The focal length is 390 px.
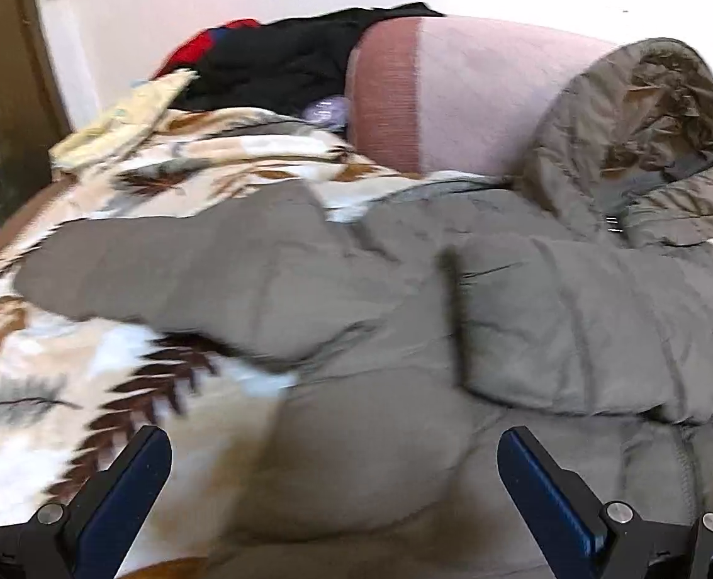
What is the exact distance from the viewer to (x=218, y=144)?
0.494 m

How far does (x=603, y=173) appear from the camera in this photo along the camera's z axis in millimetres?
404

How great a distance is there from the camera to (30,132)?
704 mm

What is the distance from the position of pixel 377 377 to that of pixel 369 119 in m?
0.415

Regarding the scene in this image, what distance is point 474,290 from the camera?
208 mm

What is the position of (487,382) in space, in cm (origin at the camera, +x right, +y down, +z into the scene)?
(6.8, 4.7, 18.9)

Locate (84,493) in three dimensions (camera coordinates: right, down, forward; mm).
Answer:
(-62, 46, 63)

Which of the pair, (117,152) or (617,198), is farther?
(117,152)

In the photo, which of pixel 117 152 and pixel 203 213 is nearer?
pixel 203 213

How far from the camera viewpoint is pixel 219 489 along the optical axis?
0.186m

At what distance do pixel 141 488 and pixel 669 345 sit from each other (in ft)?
0.896

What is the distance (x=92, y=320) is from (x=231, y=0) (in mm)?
753

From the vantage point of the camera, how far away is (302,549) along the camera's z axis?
0.466 ft

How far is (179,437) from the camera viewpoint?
0.210 metres

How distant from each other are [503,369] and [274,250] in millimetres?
159

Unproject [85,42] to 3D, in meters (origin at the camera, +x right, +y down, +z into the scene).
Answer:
(-0.734, -0.714, 0.718)

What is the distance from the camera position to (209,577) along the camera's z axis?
13.2cm

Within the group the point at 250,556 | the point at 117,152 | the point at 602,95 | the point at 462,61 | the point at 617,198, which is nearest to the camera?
the point at 250,556

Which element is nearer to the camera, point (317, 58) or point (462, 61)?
point (462, 61)

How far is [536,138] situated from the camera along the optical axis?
34.3 cm

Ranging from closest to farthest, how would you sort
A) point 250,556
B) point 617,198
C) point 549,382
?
point 250,556
point 549,382
point 617,198

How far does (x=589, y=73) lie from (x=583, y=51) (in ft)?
0.614

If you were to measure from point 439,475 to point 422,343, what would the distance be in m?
0.082
